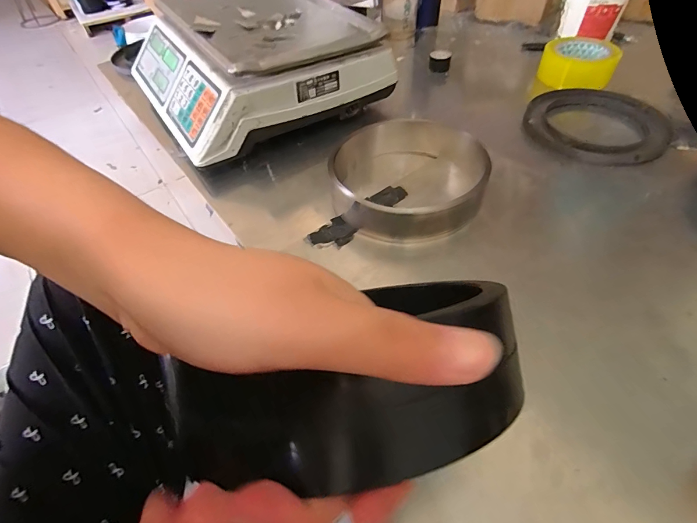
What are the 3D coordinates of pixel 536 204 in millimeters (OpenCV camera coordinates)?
(215, -66, 402)

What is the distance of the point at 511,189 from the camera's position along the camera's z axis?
416 millimetres

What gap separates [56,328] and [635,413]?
0.52m

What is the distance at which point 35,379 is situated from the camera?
0.35 m

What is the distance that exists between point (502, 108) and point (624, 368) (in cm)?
71.8

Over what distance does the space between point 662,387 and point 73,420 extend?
0.53 meters

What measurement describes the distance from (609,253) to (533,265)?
0.264 ft

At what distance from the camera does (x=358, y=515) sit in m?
0.11

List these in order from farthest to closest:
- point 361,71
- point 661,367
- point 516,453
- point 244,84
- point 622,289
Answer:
point 361,71
point 244,84
point 622,289
point 661,367
point 516,453

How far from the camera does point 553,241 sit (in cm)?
36.4

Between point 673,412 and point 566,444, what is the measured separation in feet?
0.28

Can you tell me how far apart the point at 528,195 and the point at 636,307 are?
16.0 cm

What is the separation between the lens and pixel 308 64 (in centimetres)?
44.5

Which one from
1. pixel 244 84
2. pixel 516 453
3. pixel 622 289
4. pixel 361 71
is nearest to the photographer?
pixel 516 453

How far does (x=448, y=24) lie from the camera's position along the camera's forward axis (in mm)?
806

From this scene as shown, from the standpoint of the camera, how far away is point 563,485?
0.23 metres

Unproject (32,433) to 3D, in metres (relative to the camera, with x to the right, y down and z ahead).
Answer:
(-0.307, 0.167, 0.342)

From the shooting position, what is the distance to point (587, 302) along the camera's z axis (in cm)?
31.8

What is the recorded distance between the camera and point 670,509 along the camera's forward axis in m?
0.22

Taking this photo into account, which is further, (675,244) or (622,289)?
(675,244)

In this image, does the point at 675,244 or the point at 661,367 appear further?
the point at 675,244

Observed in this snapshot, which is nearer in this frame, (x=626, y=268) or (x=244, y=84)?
(x=626, y=268)

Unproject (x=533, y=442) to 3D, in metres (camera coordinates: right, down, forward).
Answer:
(0.133, 0.131, 0.253)
